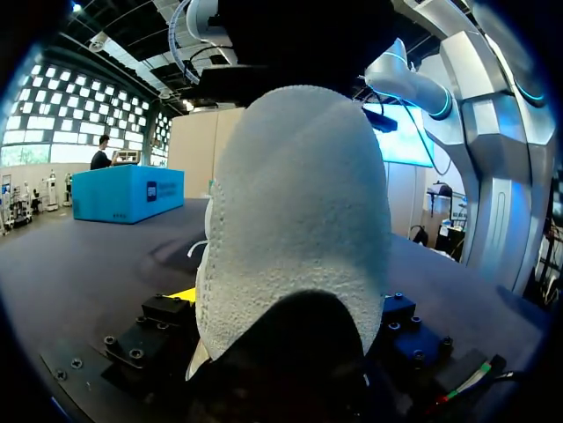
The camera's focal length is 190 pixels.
Operator: How far back from the lens is point [426, 194] in m? Answer in JSON.
Robot: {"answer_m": 2.29}
Operator: Is point [186, 224] further back in the scene than point [263, 241]? Answer in JSON.
Robot: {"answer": true}
Operator: Which is at less depth: point [152, 138] or point [211, 156]? Answer in JSON.
Robot: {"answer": "point [211, 156]"}
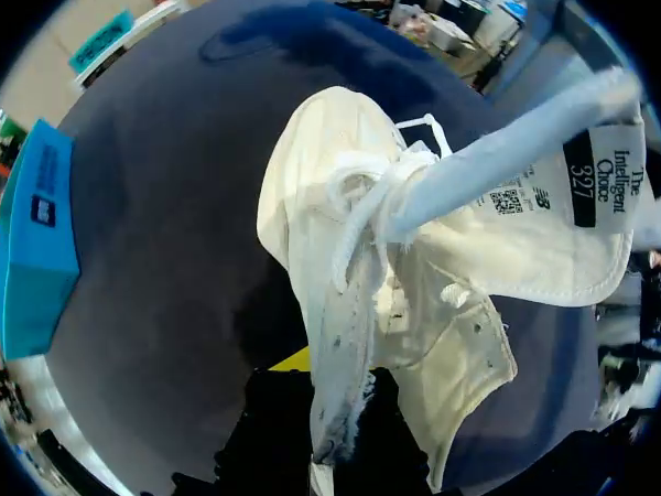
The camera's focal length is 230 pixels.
Operator: How far back from the lens is point [247, 163] in m? Answer in JSON.
Robot: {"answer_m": 0.22}
Operator: Is point [389, 95] further back in the scene than point [230, 337]? Answer in JSON.
Robot: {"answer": true}
Operator: Which is at less depth: point [256, 353] or point [416, 125]? Answer in JSON.
Robot: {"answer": "point [256, 353]"}
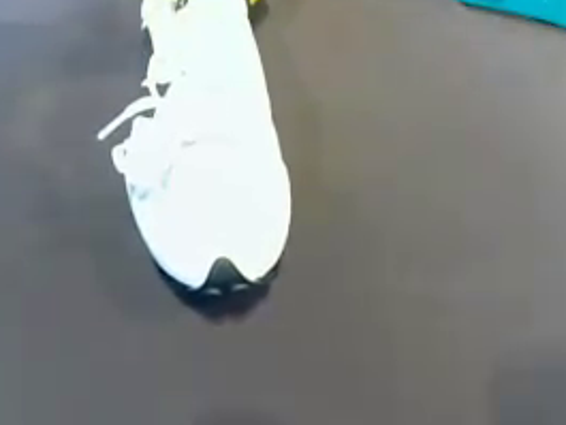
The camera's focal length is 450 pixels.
Operator: How far back from the lens is point [456, 118] in m? Answer in JSON.
Robot: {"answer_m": 0.39}
Operator: Is point [171, 11] further back in the scene than point [7, 385]? Answer in JSON.
Robot: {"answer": true}
Operator: Which is at less depth: point [509, 103] or point [214, 208]? Answer in JSON.
Robot: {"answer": "point [214, 208]"}
